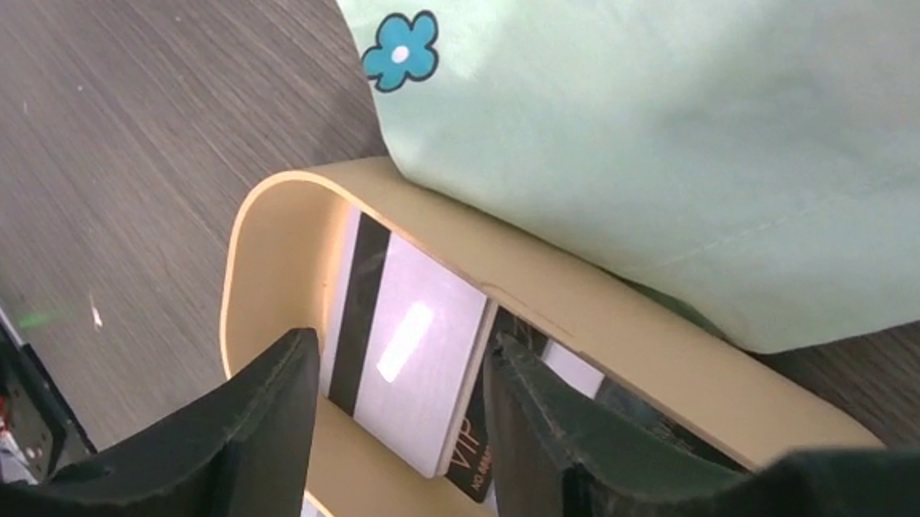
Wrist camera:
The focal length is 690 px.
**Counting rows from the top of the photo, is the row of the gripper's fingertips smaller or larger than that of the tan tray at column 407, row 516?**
smaller

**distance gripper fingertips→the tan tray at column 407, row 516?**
84 mm

